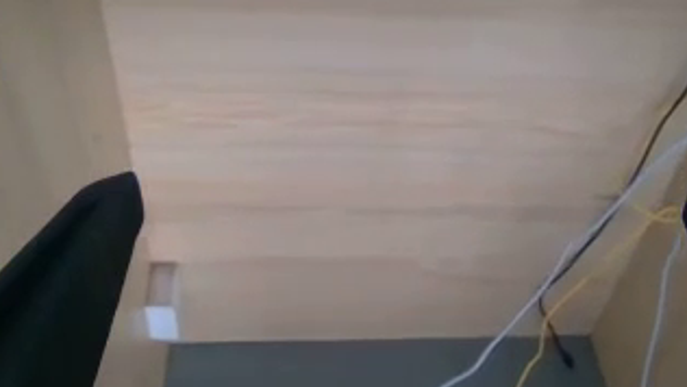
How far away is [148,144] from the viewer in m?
0.916

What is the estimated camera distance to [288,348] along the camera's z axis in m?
1.199

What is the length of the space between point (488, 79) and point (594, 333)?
588 mm

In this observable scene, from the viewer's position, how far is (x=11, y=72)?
548 millimetres

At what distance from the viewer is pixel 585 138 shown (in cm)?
95.3

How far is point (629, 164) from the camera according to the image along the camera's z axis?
0.988 m

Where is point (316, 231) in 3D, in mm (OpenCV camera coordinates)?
(-42, 58, 1044)

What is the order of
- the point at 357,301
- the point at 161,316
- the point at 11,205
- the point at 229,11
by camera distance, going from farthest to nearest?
the point at 357,301 > the point at 161,316 > the point at 229,11 > the point at 11,205

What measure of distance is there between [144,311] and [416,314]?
44.4 centimetres

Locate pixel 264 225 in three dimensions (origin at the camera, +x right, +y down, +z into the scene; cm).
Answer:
(-11.6, 4.8, 103.0)

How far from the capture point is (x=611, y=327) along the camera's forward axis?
3.850ft

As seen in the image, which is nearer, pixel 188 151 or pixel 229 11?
pixel 229 11

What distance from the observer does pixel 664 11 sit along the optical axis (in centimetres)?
82.7

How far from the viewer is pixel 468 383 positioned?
1.176 meters

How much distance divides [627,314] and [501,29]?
55.4 cm

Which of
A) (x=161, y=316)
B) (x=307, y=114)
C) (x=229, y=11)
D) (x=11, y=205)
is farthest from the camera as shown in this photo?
(x=161, y=316)

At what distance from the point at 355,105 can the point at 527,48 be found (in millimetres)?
218

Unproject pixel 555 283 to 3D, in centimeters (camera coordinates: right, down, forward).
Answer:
(34.6, 15.0, 115.6)

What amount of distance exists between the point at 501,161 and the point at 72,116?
1.817 ft

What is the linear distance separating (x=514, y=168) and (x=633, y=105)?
174mm

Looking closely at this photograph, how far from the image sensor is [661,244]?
3.376ft

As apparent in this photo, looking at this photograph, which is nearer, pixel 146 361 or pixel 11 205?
pixel 11 205

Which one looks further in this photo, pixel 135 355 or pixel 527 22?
pixel 135 355
